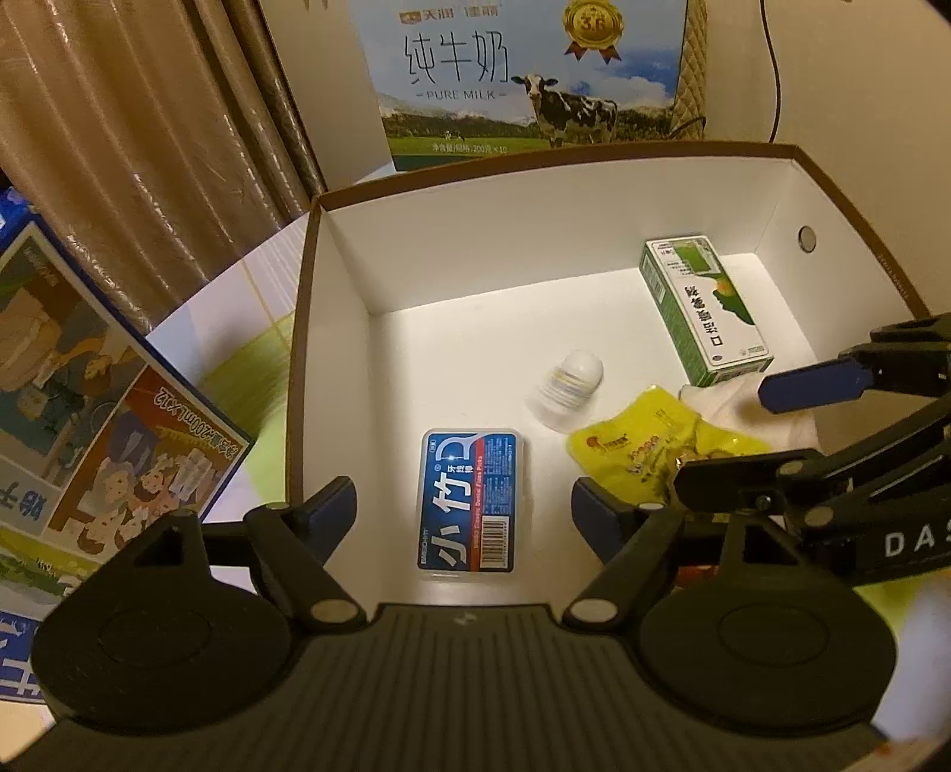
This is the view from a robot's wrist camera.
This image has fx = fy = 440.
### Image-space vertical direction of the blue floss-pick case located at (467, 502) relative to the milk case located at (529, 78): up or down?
down

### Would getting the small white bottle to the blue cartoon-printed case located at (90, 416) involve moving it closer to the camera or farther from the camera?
closer

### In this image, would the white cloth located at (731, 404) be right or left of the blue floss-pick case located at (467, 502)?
right

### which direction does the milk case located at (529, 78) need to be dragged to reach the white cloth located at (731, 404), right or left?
right

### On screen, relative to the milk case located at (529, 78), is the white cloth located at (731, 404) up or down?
down

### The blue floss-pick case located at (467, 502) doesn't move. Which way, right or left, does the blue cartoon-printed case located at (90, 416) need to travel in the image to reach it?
right

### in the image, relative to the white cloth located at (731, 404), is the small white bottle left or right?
left

